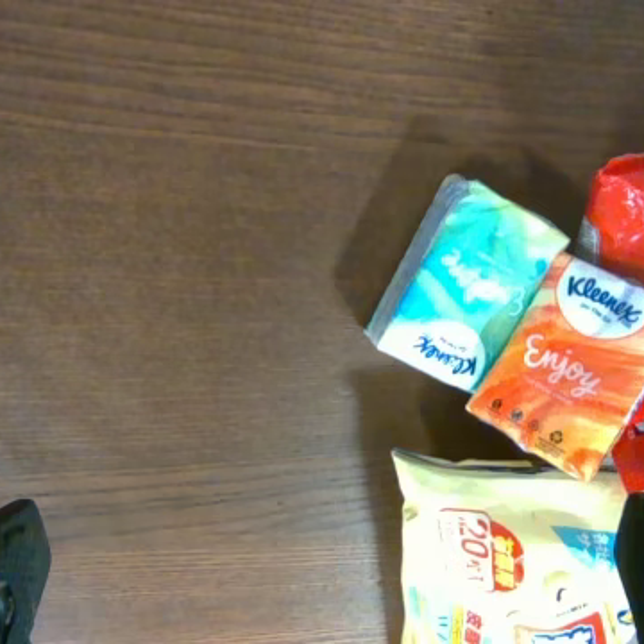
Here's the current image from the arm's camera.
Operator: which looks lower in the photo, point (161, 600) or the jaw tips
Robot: point (161, 600)
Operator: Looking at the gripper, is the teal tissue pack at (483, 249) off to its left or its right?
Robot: right
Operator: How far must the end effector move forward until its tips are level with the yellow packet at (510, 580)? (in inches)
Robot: 4
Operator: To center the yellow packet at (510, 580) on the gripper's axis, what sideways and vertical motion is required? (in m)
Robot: right: 0.07; down: 0.13
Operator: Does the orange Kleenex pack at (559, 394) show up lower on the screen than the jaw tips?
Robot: no
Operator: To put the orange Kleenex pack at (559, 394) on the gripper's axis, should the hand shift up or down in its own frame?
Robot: down
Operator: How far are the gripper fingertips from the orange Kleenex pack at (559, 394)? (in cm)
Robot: 15
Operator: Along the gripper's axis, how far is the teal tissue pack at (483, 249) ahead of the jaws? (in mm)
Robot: 144
